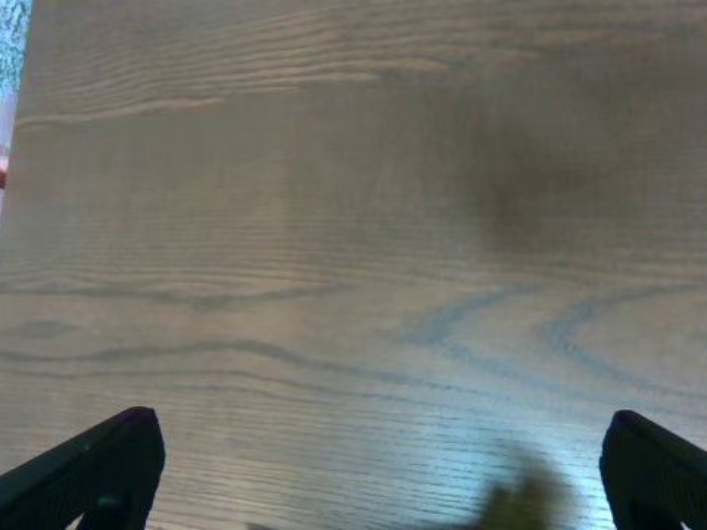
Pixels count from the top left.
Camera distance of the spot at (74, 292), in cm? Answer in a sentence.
From the viewpoint of this photo, the spot at (74, 292) is 50.4cm away.
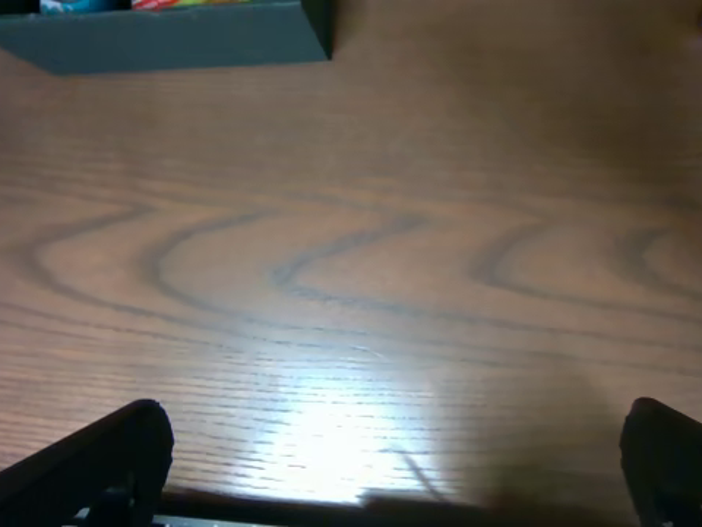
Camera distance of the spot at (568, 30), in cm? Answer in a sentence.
From the viewpoint of this photo, the spot at (568, 30) is 30.5cm away.
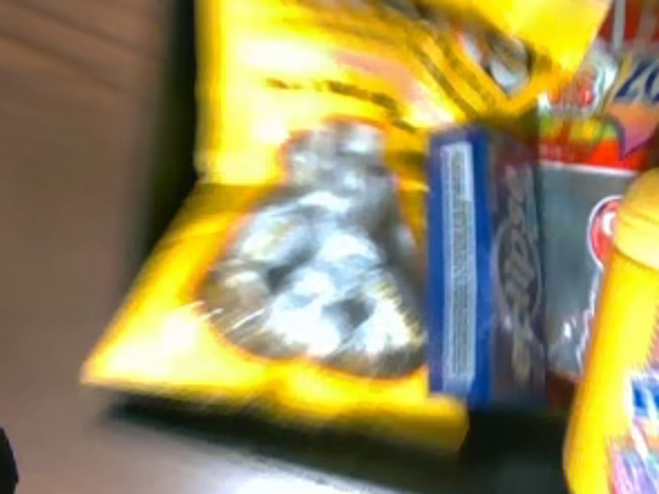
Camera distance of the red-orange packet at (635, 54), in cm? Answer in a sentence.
From the viewpoint of this photo, the red-orange packet at (635, 54) is 20.1cm away.
